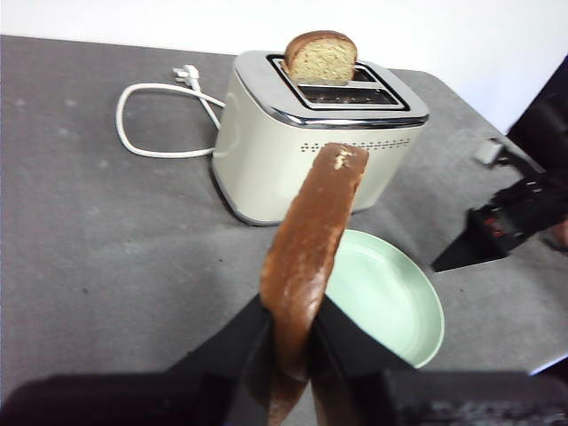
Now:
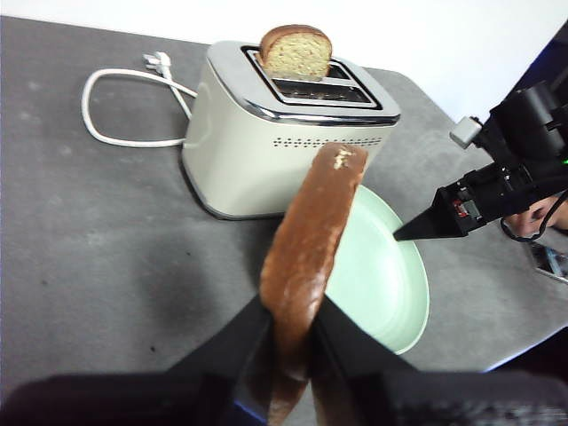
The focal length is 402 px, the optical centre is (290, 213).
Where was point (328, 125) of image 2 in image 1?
[355, 128]
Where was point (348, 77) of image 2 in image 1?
[374, 80]
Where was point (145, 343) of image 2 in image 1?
[181, 348]
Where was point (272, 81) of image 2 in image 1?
[298, 87]
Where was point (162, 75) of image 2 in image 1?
[191, 88]
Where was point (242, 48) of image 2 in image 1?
[268, 57]
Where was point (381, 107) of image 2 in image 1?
[408, 108]
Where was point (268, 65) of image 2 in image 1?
[293, 72]
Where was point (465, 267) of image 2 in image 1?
[503, 269]
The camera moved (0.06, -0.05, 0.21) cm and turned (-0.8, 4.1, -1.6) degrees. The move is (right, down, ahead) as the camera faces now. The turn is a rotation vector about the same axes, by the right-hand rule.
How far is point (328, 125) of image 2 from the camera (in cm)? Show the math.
Same point in image 1: (355, 128)
Lens distortion: small
Corrected for the turn = (355, 128) rotated by (0.8, -4.1, 1.6) degrees = (328, 124)
Shift in y = 124 - 125 = -1 px, too small to triangulate
Depth: about 44.9 cm
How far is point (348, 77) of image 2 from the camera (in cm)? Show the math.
Same point in image 1: (374, 80)
Lens distortion: small
Corrected for the turn = (374, 80) rotated by (0.8, -4.1, 1.6) degrees = (348, 77)
Shift in x = 348 - 348 = 0 px, too small to triangulate
Depth: about 54.8 cm
